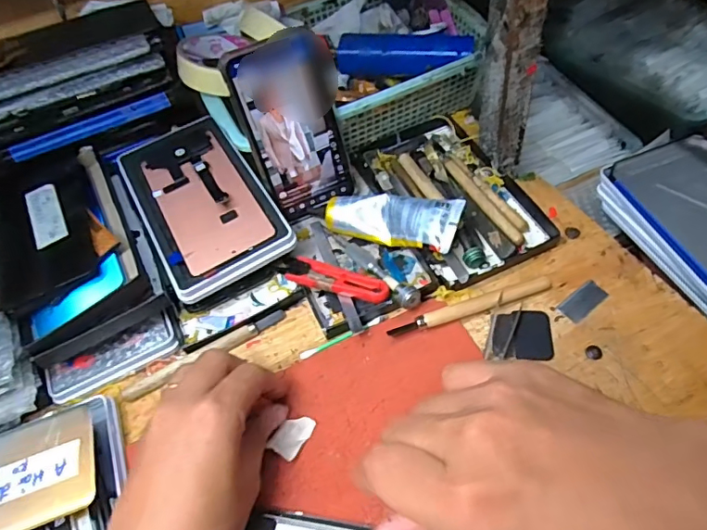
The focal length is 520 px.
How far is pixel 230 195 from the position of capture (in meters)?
0.431

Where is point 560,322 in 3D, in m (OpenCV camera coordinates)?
(0.152, 0.043, 0.380)

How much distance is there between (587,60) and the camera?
2.258 ft

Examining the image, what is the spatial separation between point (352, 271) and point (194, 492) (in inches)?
7.86

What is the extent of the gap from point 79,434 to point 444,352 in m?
0.252

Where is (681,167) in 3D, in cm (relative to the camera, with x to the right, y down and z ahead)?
(28.4, -8.5, 44.8)

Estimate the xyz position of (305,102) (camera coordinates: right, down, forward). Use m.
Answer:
(-0.039, -0.131, 0.415)

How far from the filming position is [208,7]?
0.504 m

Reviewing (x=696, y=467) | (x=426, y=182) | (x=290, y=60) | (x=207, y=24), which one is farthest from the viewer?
(x=207, y=24)

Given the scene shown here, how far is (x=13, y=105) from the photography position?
40.9cm

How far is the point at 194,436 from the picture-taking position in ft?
0.923

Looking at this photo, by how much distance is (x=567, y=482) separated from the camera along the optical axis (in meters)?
0.182

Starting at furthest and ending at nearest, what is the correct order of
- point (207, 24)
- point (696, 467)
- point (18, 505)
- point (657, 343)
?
point (207, 24) → point (657, 343) → point (18, 505) → point (696, 467)

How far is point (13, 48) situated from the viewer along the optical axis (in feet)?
1.404

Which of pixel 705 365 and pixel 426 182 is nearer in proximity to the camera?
pixel 705 365

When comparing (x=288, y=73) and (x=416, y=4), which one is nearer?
(x=288, y=73)

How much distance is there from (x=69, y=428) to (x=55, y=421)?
0.50 inches

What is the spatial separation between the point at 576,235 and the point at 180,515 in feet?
1.147

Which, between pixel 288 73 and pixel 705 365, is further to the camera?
pixel 288 73

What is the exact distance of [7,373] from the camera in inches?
13.93

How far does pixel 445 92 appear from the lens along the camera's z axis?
493mm

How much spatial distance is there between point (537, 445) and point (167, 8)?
48.9 centimetres

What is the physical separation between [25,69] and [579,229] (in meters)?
0.464
